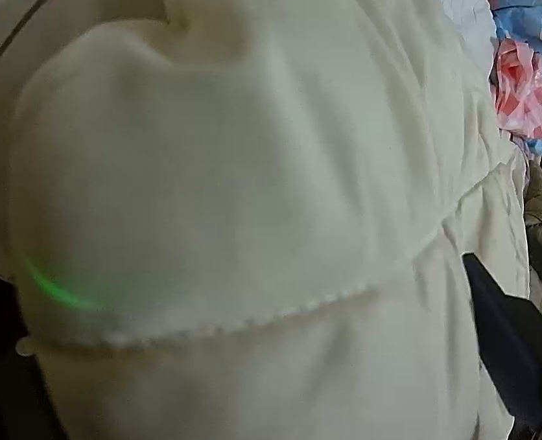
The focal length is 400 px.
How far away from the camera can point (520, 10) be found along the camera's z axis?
88.7 cm

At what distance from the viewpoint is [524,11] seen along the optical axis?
0.884 metres

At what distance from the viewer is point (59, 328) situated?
0.060m

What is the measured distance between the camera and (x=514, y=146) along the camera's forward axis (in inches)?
39.58

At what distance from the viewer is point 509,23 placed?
928 millimetres

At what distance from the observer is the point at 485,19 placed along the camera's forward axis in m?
0.838
